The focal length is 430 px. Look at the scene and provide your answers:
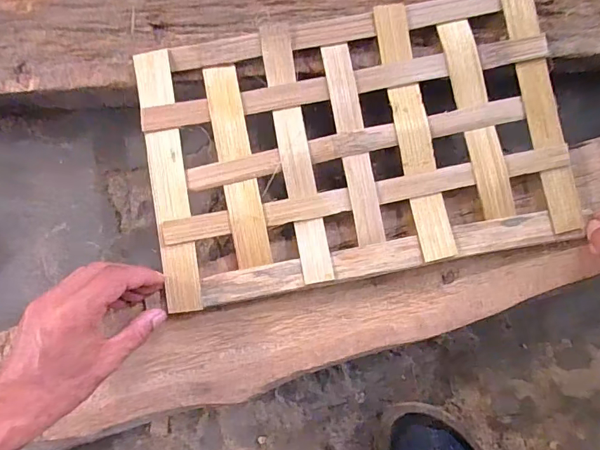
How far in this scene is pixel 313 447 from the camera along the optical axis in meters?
0.422

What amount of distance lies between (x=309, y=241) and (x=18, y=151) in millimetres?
305

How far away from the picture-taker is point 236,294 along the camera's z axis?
1.200 ft

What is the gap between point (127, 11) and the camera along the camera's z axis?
398 mm

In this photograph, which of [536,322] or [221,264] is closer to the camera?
[221,264]

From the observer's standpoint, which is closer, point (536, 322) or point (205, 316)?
point (205, 316)

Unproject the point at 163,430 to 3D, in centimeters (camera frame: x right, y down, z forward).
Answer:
(-13.3, 20.2, 43.2)

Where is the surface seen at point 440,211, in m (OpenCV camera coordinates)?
(0.121, -0.012, 0.366)

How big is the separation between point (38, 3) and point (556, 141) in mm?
475

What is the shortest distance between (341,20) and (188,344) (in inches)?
12.33

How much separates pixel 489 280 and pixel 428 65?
0.195 metres

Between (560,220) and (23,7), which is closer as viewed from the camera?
(560,220)

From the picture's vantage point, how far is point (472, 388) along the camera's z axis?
1.369 ft

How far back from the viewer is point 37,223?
443mm

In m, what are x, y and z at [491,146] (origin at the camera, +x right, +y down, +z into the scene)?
(0.165, -0.068, 0.364)

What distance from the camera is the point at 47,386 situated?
0.300m

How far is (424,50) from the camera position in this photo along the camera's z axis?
382 mm

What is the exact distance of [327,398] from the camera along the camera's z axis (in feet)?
1.379

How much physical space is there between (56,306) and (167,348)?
101 millimetres

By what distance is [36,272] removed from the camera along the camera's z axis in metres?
0.439

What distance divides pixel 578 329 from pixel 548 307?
3.7 cm
